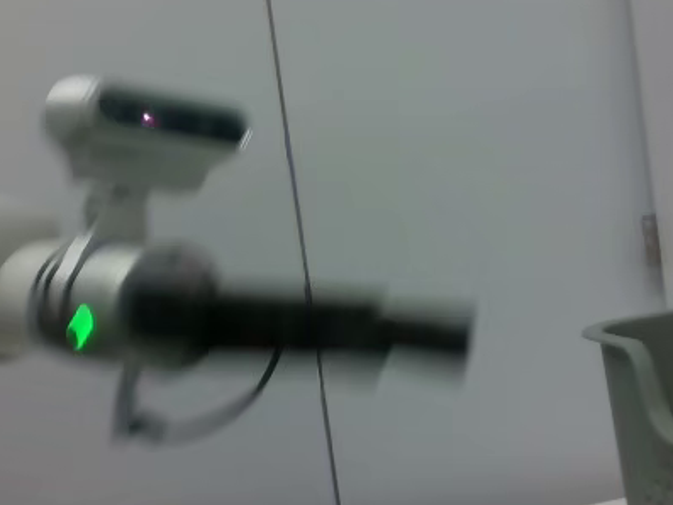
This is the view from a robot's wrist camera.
Input: What's the range from the camera to the spot at [672, 29]?
Output: 84.0 cm
Input: What's the 3D distance the spot at [621, 443] to the spot at [522, 51]?
Output: 46.1 cm
Input: How far from the camera would you say the spot at [653, 302] is?
Output: 90.0 cm
Input: Can you tell me whether the spot at [422, 451] or the spot at [641, 370] is closer to the camera?
Output: the spot at [641, 370]
Input: For the spot at [522, 51] and the spot at [621, 443], how much farther from the camera is the first?
Output: 37.9 cm
Input: What's the camera's distance to the spot at [383, 173]?
Output: 87.8 cm
